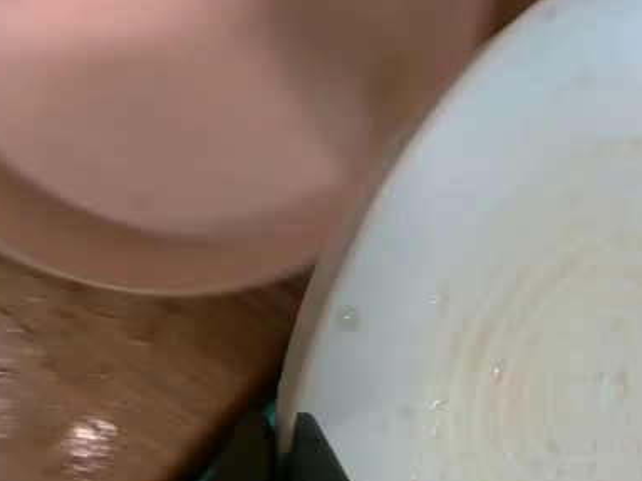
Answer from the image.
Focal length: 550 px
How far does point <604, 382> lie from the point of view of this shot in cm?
12.1 cm
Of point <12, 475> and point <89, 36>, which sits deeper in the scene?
point <12, 475>
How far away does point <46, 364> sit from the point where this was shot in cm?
19.1 cm
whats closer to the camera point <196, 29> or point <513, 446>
point <513, 446>
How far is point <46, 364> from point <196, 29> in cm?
13.0 cm
